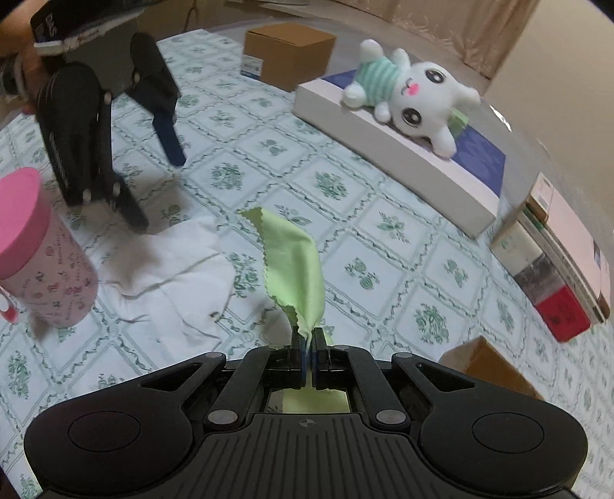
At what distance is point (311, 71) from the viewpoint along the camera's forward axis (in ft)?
1.60

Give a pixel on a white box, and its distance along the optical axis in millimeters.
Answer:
[388,153], 377 millimeters

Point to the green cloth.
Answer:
[295,265]

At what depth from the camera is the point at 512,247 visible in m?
0.35

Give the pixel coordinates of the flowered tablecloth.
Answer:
[388,269]

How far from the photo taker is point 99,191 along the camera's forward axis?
13.7 centimetres

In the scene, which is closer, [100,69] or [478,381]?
[478,381]

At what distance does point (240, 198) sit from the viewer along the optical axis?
0.32 meters

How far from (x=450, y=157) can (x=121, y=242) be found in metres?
0.44

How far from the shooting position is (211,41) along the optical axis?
54.2 cm

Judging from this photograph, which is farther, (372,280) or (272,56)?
(272,56)

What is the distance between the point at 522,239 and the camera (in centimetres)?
33.0

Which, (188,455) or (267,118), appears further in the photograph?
(267,118)

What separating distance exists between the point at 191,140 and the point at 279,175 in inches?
5.53

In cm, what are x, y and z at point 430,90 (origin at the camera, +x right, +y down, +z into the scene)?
(16.5, -23.3, 30.4)

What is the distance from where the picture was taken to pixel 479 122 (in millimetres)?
651

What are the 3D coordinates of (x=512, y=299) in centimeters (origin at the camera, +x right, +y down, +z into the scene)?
(30.0, 5.0, 33.7)

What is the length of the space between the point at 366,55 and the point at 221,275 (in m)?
0.35

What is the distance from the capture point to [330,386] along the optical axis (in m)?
0.10

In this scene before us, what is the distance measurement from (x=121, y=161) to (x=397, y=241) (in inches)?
14.77

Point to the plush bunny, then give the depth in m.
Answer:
(407, 95), 0.319 m
